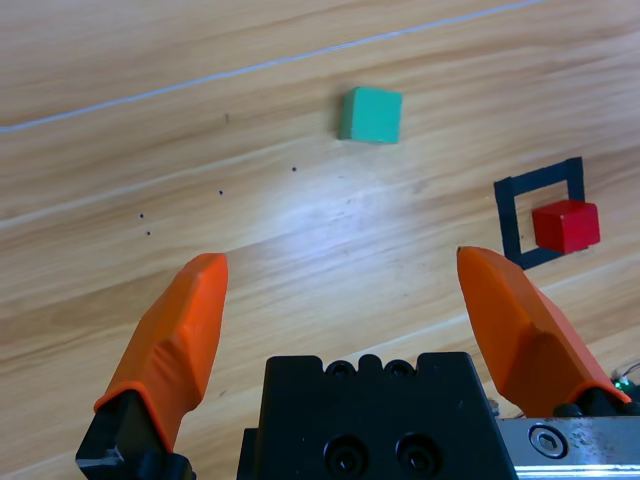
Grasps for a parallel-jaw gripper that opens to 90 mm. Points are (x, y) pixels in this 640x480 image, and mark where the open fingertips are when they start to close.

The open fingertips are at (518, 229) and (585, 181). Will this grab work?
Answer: Yes

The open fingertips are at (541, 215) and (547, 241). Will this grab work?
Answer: No

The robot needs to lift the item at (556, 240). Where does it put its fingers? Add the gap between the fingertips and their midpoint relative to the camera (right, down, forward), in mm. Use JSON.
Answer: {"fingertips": [[542, 263], [567, 182]], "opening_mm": 85, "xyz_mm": [242, -20, 401]}

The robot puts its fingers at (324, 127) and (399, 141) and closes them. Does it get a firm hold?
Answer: Yes

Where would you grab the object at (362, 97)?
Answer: [[354, 169], [374, 68]]

